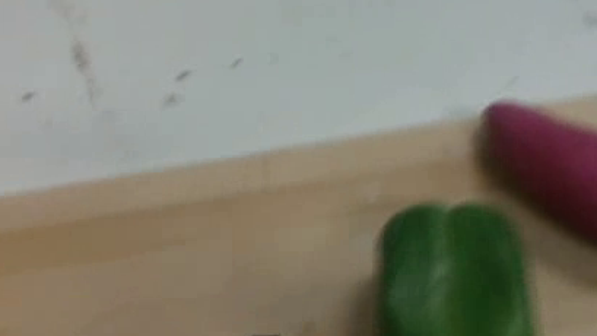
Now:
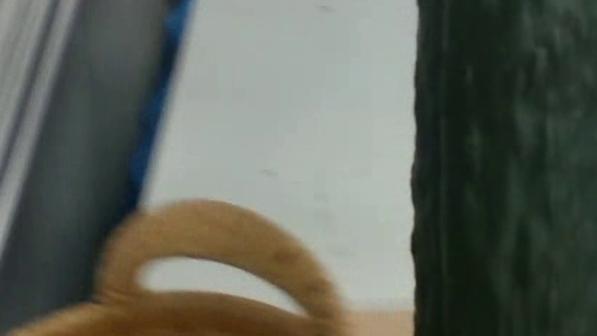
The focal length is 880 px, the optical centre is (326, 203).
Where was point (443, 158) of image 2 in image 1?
moved
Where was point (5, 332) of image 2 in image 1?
out of view
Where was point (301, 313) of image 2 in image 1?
out of view
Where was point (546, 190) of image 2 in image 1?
out of view
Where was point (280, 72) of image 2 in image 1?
out of view
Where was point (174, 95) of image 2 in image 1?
out of view
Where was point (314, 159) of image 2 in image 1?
out of view
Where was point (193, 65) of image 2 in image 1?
out of view
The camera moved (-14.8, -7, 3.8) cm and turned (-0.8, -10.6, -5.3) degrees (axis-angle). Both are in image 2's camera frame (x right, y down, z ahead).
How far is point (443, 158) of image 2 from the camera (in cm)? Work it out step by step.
Match in image 1: it moved, so can't triangulate
Depth by eye ~ 12.1 cm
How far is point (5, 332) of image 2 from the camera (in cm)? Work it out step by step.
Match in image 1: out of view, so can't triangulate
Depth by eye ~ 65.3 cm
